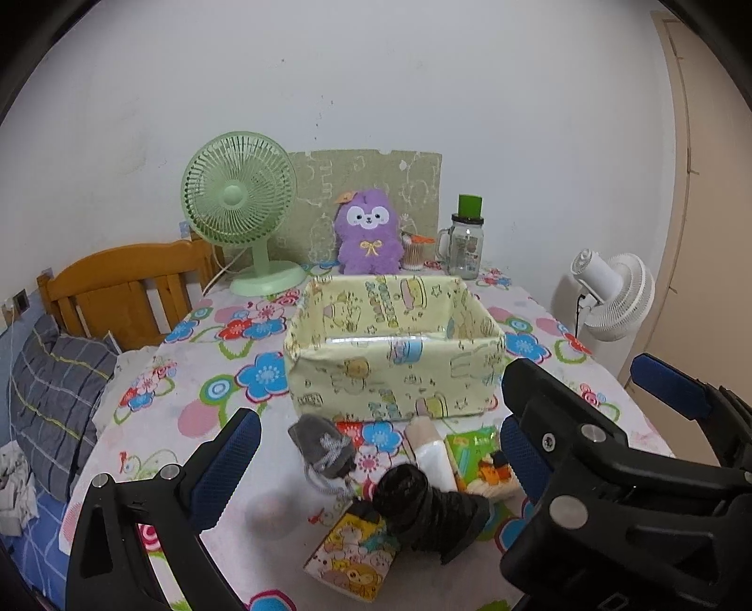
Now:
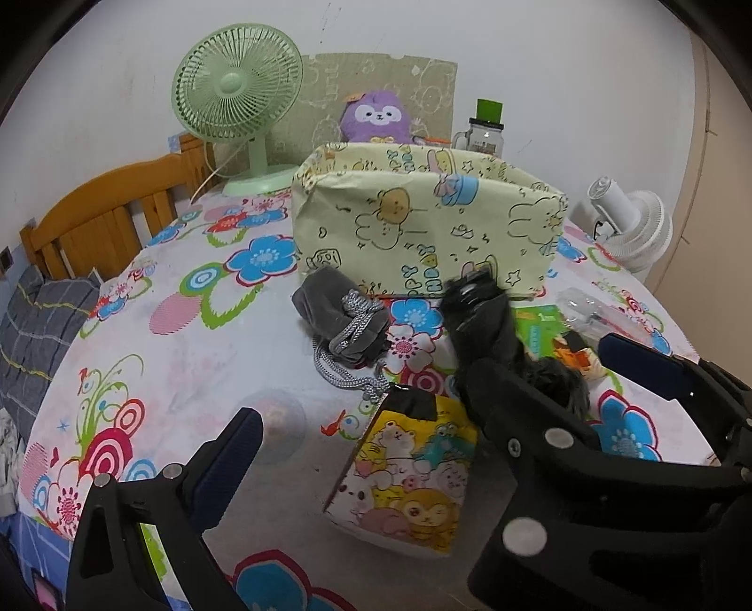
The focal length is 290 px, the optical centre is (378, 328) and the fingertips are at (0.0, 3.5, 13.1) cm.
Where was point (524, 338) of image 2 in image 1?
[456, 460]
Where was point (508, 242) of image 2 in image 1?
[452, 382]
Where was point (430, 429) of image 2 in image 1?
[372, 529]
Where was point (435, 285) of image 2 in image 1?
[395, 414]
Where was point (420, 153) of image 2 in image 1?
[394, 283]
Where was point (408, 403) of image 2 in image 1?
[363, 511]
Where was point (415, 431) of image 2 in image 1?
[363, 529]
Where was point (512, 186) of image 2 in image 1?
[453, 343]
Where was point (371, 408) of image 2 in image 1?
[341, 507]
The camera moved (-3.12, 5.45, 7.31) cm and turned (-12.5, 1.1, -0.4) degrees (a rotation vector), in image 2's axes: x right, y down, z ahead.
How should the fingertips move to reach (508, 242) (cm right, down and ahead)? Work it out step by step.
In image 1: (452, 382)
Lens distortion: too large to triangulate
Depth: about 18.5 cm
Right of the camera: about 9.2 cm
Down from the camera: about -6.1 cm
Offset = (right, down, depth) - fingertips = (9.2, -6.1, 18.5) - (0.0, 3.5, 13.1) = (9.2, -9.6, 5.4) cm
Is that point where the fingertips would close? no
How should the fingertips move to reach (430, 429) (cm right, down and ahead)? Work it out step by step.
In image 1: (372, 529)
Lens distortion: too large to triangulate
Depth: about 11.7 cm
Right of the camera: about 2.2 cm
Down from the camera: about 4.3 cm
Offset = (right, down, depth) - fingertips = (2.2, 4.3, 11.7) - (0.0, 3.5, 13.1) = (2.2, 0.8, -1.4) cm
Is that point where the fingertips would close? maybe
